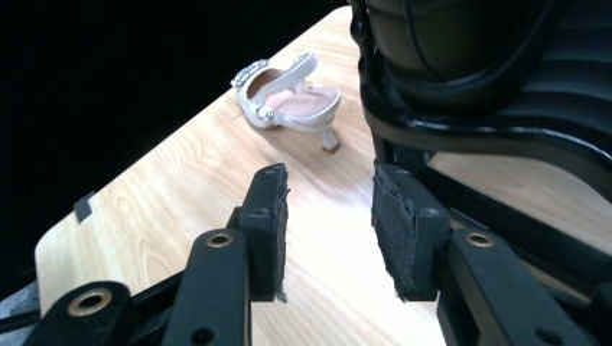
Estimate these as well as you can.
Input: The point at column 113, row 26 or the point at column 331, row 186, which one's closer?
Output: Closer: the point at column 331, row 186
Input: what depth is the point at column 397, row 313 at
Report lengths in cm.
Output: Close to 23 cm.
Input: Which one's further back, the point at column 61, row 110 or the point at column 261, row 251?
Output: The point at column 61, row 110 is farther.
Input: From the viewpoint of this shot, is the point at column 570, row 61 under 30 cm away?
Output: yep
